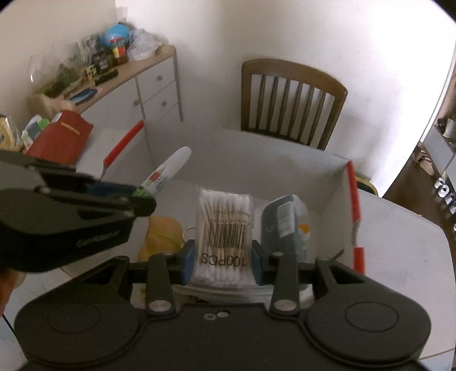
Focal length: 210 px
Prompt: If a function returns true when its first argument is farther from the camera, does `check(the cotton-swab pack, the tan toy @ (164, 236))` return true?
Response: no

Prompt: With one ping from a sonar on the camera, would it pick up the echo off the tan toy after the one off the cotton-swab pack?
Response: yes

